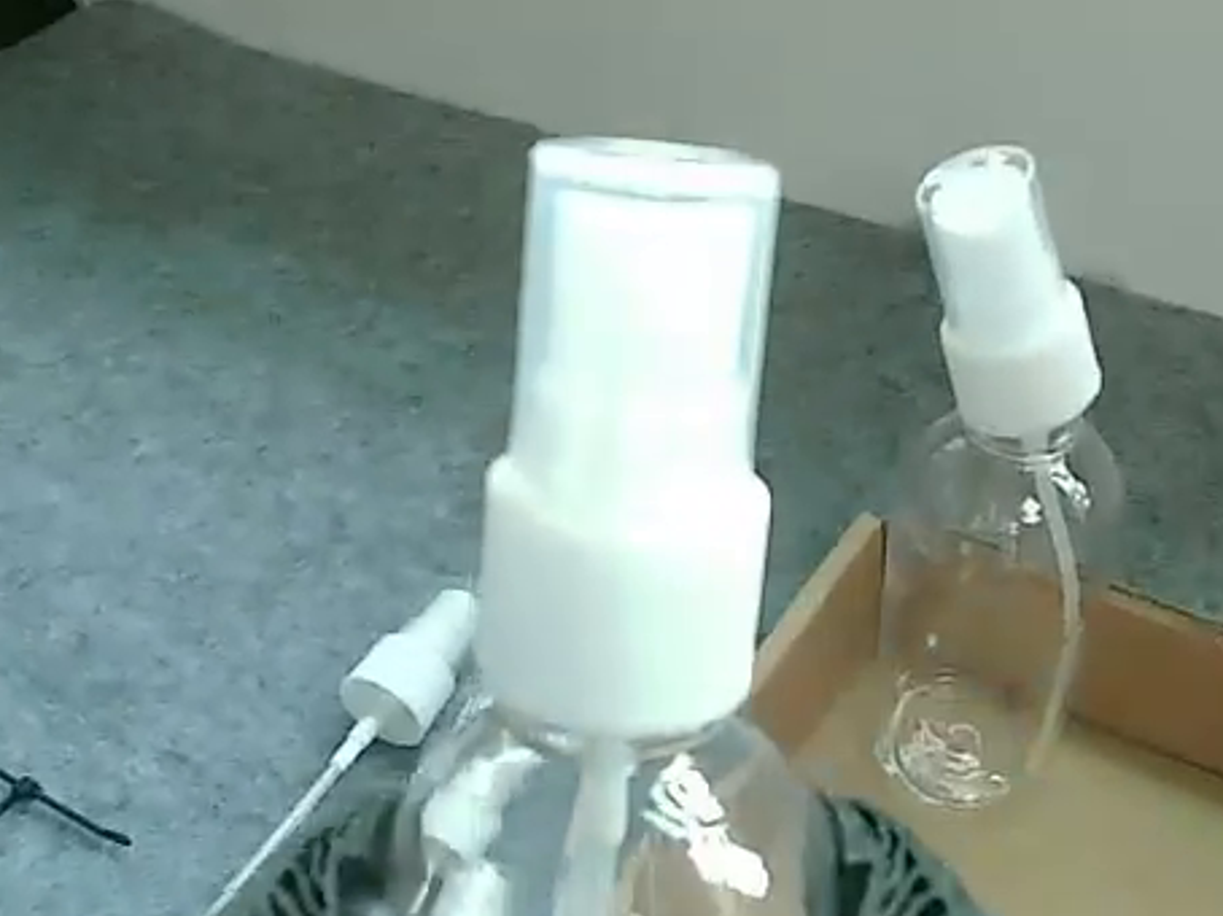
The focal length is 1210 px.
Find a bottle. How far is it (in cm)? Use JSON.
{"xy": [1003, 521], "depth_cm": 20.9}
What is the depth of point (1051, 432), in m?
0.19
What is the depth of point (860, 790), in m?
0.27
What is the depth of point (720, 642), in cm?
9.1
